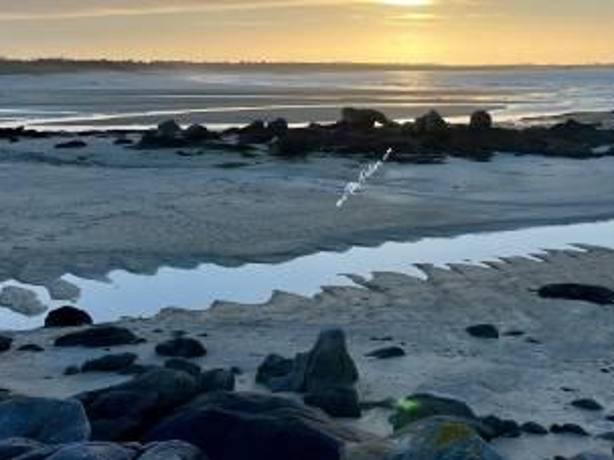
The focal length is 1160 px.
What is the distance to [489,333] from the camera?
62.1 ft

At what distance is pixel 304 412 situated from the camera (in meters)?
13.1

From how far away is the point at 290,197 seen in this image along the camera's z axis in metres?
34.6

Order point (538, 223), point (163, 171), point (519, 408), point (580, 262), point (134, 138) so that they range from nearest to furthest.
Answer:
point (519, 408) → point (580, 262) → point (538, 223) → point (163, 171) → point (134, 138)

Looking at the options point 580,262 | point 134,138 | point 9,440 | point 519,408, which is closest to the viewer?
point 9,440

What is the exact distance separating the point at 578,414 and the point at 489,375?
1997mm

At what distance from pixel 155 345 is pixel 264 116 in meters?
61.4

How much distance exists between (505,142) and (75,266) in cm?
2746

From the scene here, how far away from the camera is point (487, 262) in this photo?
25.3 meters

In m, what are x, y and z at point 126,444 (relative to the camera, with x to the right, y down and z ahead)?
(-1.84, 2.21, 12.26)

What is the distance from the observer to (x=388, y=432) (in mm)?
14133

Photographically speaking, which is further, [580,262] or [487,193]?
[487,193]

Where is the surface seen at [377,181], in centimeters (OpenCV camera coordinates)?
(236, -162, 3869)

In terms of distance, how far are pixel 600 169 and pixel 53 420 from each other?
108 ft

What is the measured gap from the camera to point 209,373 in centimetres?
1509

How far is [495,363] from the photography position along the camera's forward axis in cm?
1729

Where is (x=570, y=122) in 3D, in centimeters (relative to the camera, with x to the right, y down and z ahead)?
(1285, -524, 5596)

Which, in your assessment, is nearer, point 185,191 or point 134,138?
point 185,191

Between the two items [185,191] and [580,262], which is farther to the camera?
[185,191]

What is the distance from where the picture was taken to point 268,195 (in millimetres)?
34938

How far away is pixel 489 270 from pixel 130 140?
2863cm

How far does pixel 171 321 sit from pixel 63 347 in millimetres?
2360

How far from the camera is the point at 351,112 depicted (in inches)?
2166
